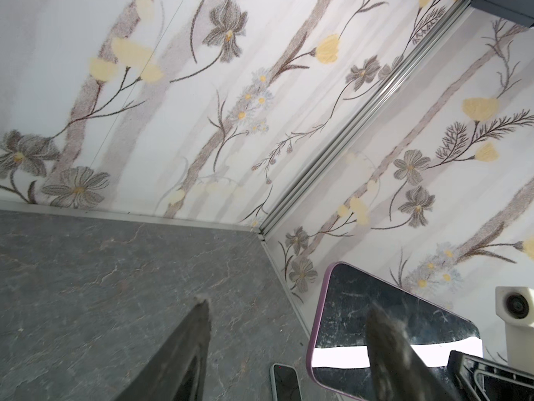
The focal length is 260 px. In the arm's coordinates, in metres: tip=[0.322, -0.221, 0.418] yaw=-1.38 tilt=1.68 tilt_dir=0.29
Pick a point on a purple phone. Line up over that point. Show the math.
Purple phone: at (439, 332)
Going straight down, the gripper lands: below the image
Offset right in the image ≈ 0.150 m
Offset up in the image ≈ 0.075 m
Image right, in the arm's axes = (cos(yaw), sin(yaw)) = (cos(-1.38), sin(-1.38)) = (0.190, -0.982)
Image up, in the arm's axes = (-sin(yaw), cos(yaw)) = (0.982, 0.190)
Move = offset right × image right + offset up × image up = 0.150 × (0.190, -0.982) + 0.075 × (0.982, 0.190) = (0.102, -0.133) m
Target = tip + move = (0.322, -0.221) + (0.102, -0.133) = (0.424, -0.354) m
Distance to move = √(0.102² + (-0.133)²) = 0.168 m
Lined up already (within 0.02 m)? 0.168 ≥ 0.02, so no
